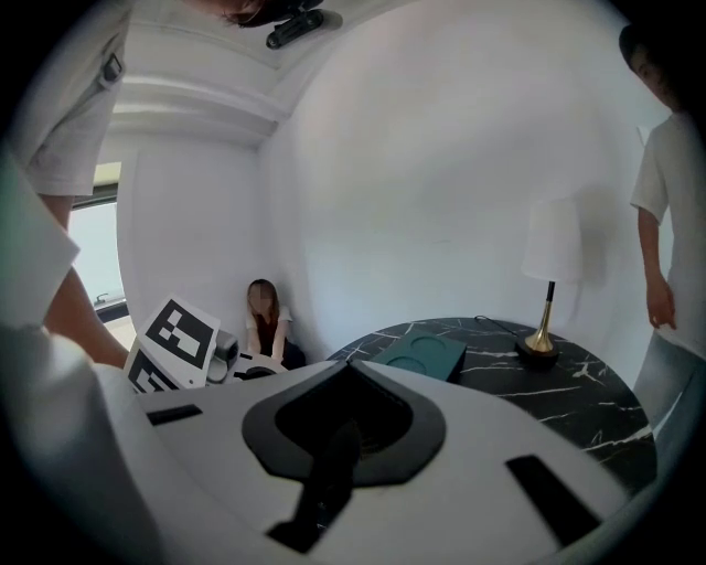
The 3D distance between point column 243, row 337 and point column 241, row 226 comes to 88.6 cm.
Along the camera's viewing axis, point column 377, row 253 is 73.6 cm out.
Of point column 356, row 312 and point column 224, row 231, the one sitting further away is point column 224, row 231.
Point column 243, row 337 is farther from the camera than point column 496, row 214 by 72.7 cm.
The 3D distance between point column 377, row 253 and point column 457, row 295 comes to 37.3 cm.
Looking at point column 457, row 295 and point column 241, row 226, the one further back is point column 241, row 226.
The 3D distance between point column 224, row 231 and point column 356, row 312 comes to 114.9 cm.
